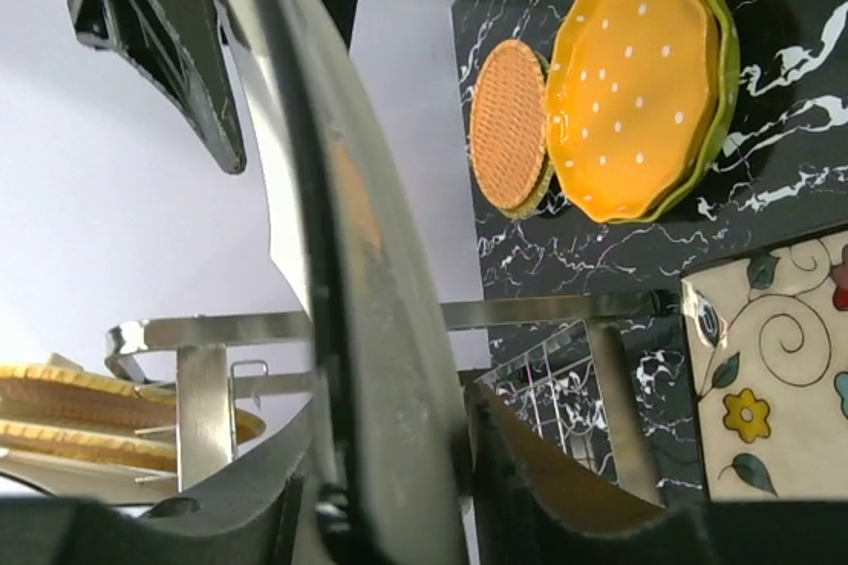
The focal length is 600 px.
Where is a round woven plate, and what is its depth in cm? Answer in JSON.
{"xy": [508, 160], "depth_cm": 68.2}
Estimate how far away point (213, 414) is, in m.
0.36
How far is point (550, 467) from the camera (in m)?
0.09
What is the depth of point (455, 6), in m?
0.87
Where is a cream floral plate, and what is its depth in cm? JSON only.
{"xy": [798, 340], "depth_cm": 34.0}
